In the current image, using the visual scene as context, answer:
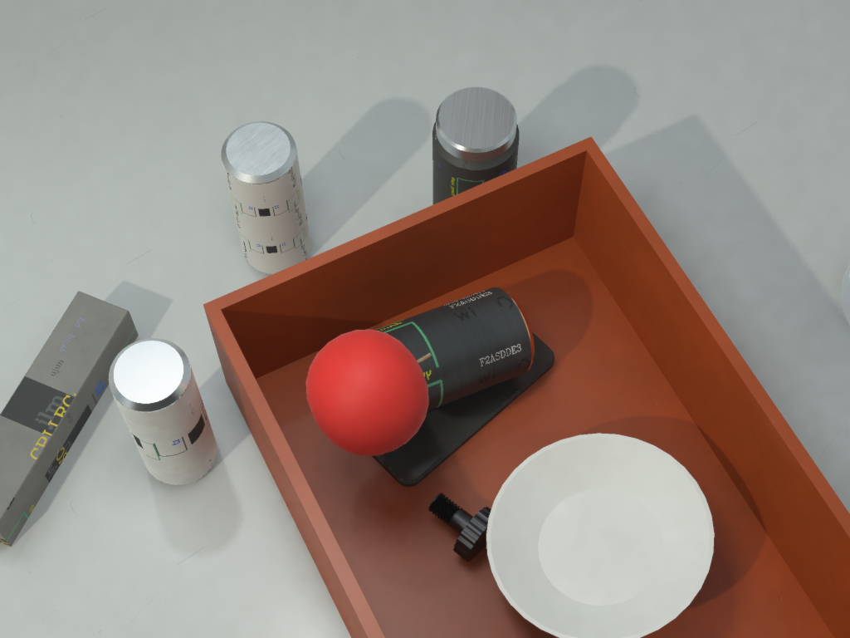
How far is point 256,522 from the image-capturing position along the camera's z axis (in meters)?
1.028

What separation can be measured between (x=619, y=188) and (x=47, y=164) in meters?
0.470

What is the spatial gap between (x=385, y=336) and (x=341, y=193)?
10.30 inches

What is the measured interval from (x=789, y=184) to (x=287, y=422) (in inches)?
17.45

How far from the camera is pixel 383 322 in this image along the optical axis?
1100 millimetres

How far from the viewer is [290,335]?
3.439 feet

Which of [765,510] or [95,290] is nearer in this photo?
[765,510]

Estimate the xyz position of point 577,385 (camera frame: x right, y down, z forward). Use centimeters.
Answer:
(11.3, 4.9, 107.4)

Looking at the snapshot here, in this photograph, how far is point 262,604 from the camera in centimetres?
100.0

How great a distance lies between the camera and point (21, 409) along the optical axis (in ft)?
3.373

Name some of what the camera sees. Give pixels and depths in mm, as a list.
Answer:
- plate (600,537): 986 mm

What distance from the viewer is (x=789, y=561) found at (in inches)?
39.36

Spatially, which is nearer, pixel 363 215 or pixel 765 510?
pixel 765 510

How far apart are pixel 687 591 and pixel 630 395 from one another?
0.178 metres

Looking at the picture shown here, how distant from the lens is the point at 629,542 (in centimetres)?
98.1

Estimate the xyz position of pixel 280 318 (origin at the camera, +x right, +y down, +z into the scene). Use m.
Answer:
(-0.102, 0.000, 1.021)

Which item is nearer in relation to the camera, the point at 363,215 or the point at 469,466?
the point at 469,466

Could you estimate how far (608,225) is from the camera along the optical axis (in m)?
1.053
